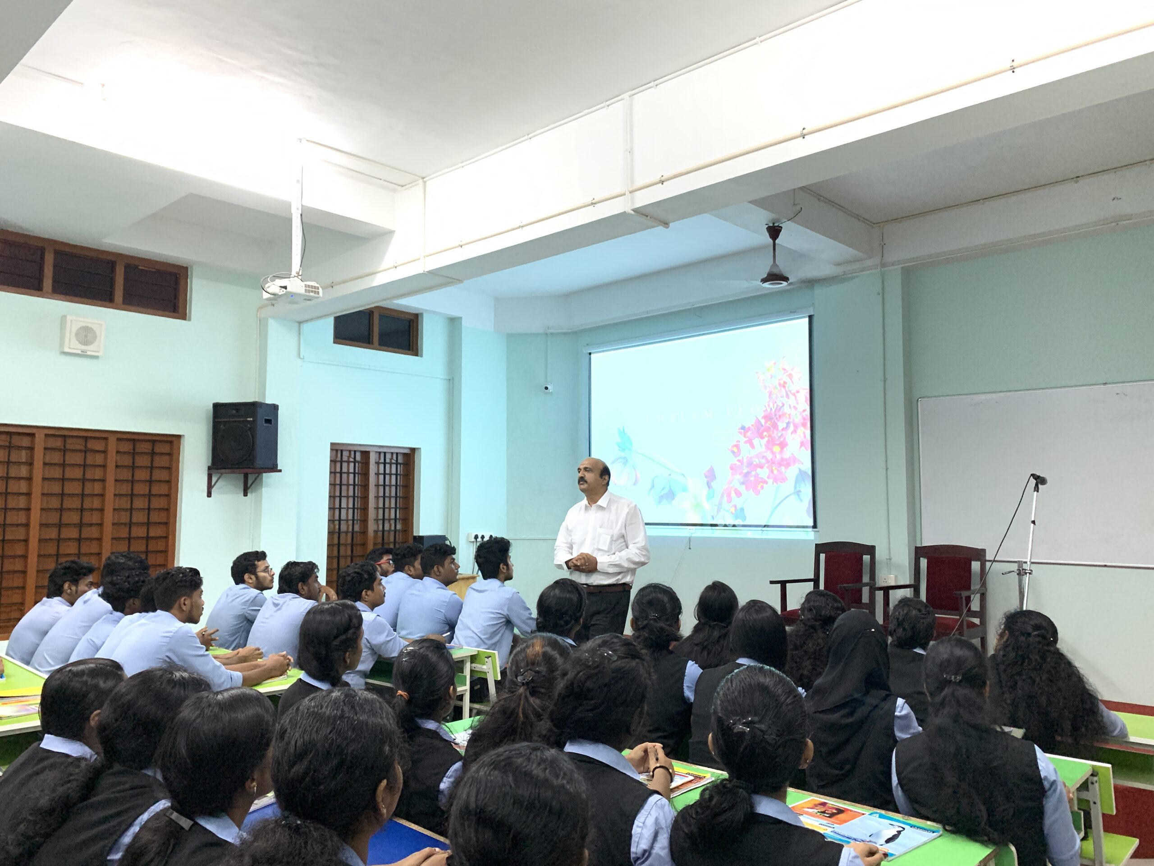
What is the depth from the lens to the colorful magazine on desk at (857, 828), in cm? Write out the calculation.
Edge pixels: (791, 797), (939, 836)
Actual size across the view ≈ 36.1 cm
Apparent size = √((939 − 791)² + (836 − 797)²) = 153 px
Focal length ≈ 830 px
Distance from the camera = focal length × actual size / apparent size = 830 × 36.1 / 153 = 195.8 cm
